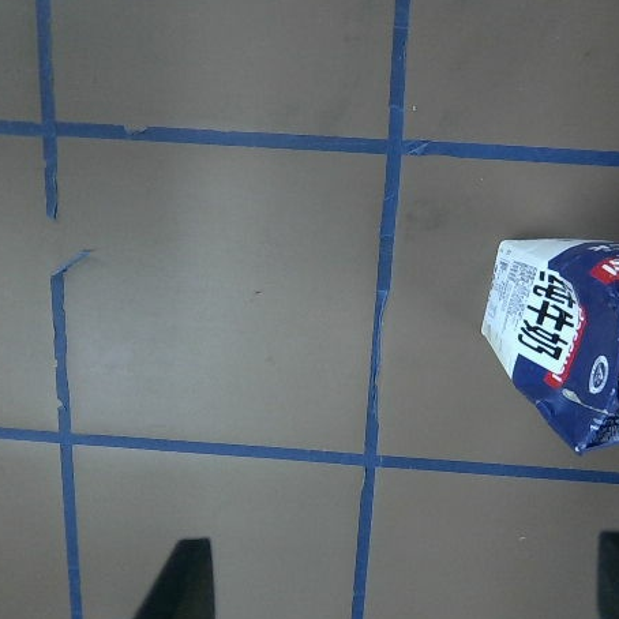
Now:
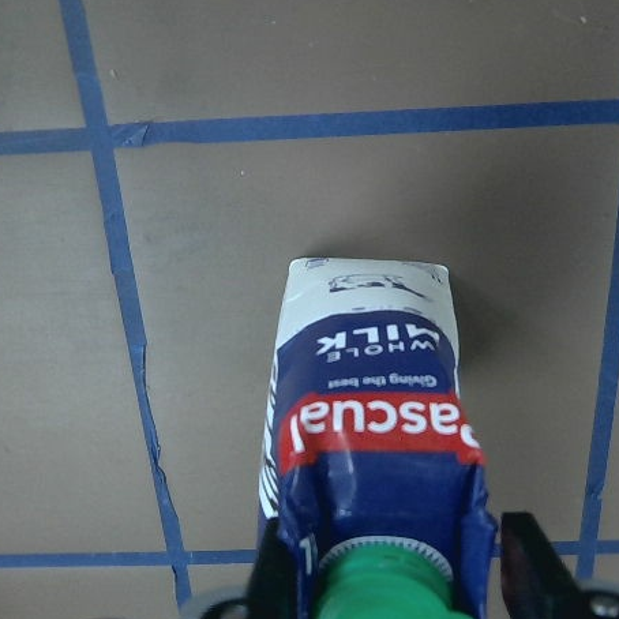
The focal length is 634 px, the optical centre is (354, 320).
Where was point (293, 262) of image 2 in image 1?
[503, 242]
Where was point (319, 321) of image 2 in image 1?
[578, 245]
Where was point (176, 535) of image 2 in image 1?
[374, 440]
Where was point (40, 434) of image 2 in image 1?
[296, 349]
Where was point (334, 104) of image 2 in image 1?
[549, 142]
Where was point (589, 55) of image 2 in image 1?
out of view
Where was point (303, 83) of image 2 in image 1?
[531, 127]
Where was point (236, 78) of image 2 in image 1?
[490, 119]
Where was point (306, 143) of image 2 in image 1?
[526, 165]
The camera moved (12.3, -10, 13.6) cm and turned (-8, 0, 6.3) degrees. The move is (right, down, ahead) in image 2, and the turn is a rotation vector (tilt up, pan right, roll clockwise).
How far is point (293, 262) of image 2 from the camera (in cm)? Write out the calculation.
In image 1: (503, 242)
Lens distortion: small
Corrected for the turn = (503, 242) rotated by (8, 0, -6.3) degrees = (493, 134)
Parallax in x = 493 - 293 = 200 px
Pixels from centre = 493 - 354 = 139 px
Depth = (focal length * move right - pixels from centre * move ahead) / parallax = (634 * 12.3 - 139 * 13.6) / 200 = (7798.2 - 1890.4) / 200 = 5907.8 / 200 = 29.5 cm
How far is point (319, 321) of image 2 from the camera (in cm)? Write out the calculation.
In image 1: (578, 245)
Lens distortion: small
Corrected for the turn = (578, 245) rotated by (8, 0, -6.3) degrees = (570, 128)
Parallax in x = 570 - 319 = 251 px
Pixels from centre = 570 - 354 = 216 px
Depth = (focal length * move right - pixels from centre * move ahead) / parallax = (634 * 12.3 - 216 * 13.6) / 251 = (7798.2 - 2937.6) / 251 = 4860.6 / 251 = 19.4 cm
